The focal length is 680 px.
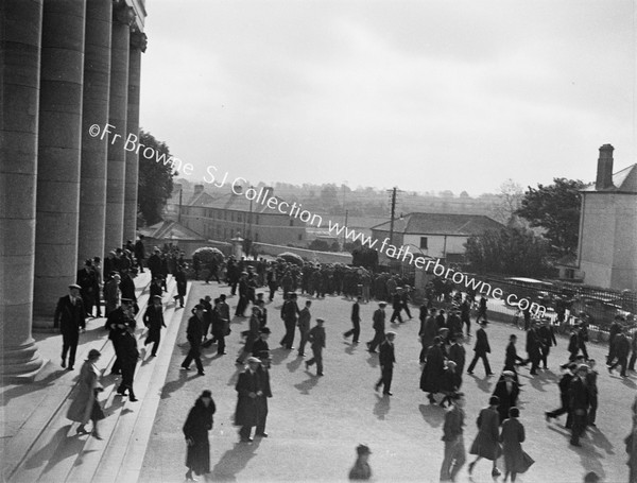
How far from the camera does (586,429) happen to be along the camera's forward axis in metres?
12.2

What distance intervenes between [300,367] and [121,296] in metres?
4.53

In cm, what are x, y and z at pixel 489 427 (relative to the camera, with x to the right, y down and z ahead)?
(233, 253, 925)

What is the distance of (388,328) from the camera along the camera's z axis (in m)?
21.6

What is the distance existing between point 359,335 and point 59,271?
28.8ft

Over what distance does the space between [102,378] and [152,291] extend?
488 centimetres

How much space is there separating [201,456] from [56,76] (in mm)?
8140

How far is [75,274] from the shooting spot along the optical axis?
46.0ft

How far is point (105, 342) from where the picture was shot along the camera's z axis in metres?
13.1

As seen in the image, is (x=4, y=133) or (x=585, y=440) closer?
(x=4, y=133)

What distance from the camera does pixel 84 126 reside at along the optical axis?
1664cm

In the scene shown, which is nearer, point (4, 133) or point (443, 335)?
point (4, 133)

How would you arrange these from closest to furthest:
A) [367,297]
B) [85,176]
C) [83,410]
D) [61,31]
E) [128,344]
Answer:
[83,410]
[128,344]
[61,31]
[85,176]
[367,297]

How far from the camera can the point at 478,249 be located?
43844 mm

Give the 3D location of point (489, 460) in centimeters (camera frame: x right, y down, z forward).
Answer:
(242, 309, 960)

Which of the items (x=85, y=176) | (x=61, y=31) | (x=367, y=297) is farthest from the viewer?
(x=367, y=297)

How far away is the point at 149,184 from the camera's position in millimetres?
50969

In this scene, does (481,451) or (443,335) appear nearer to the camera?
(481,451)

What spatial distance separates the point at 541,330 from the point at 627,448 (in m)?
6.96

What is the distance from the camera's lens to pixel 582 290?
3088 centimetres

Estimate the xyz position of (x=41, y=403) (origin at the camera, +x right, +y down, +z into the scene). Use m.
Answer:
(-3.75, 2.20, 9.22)

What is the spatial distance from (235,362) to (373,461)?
583 cm

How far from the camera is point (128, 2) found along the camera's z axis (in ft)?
68.8
